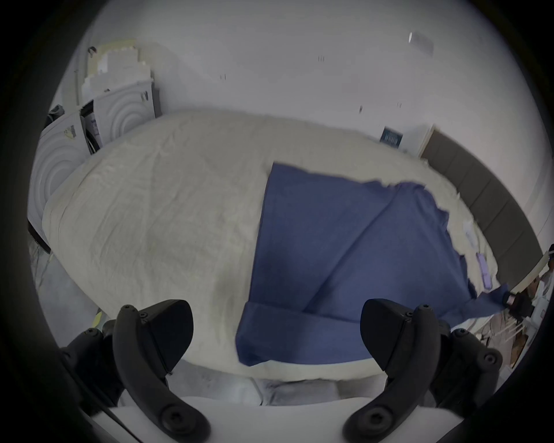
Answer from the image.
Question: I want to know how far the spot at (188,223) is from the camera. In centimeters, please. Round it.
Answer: 27 centimetres

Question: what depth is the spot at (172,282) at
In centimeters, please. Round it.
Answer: 19 centimetres

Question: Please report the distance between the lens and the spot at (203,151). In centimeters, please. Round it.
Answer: 44 centimetres

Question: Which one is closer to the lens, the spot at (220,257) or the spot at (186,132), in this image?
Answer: The spot at (220,257)

